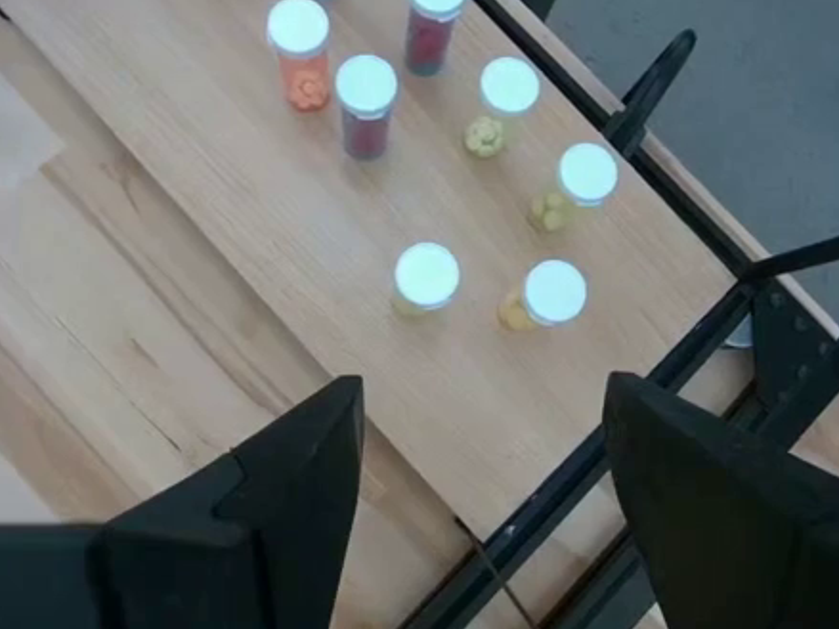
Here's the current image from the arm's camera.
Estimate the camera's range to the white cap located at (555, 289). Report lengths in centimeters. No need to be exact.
I'd say 26 centimeters.
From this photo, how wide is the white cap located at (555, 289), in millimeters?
I'd estimate 26 millimeters.
